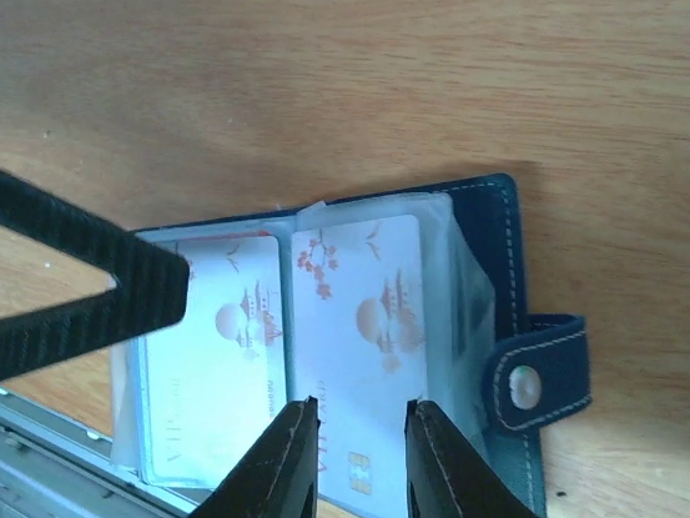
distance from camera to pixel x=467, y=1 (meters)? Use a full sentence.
The camera is separated from pixel x=467, y=1 by 0.15 m.

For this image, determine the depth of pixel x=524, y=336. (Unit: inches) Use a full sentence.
Pixel x=524, y=336 has a depth from the camera of 5 in.

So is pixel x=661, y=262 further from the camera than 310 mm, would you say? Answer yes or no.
No.

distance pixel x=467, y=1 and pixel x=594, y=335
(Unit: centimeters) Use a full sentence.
Between pixel x=467, y=1 and pixel x=594, y=335, the distance is 11 cm.

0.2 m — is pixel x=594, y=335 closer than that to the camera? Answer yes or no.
Yes.

